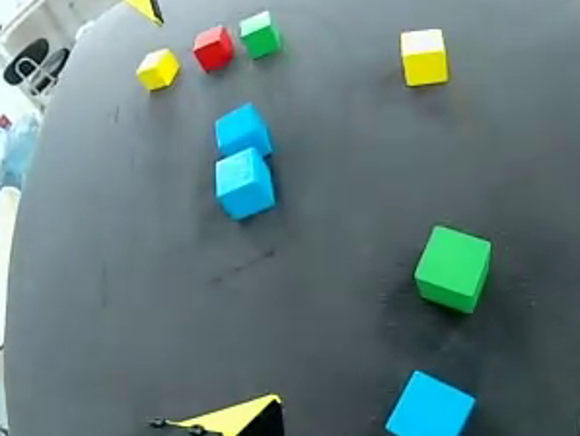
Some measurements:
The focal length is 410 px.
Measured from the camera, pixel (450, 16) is 32.1 centimetres away.
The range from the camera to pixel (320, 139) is 29.3 centimetres.
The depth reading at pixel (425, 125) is 26.5 centimetres.
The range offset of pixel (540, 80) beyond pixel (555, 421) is 10.2 centimetres.
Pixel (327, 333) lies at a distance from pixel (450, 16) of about 29.2 centimetres.
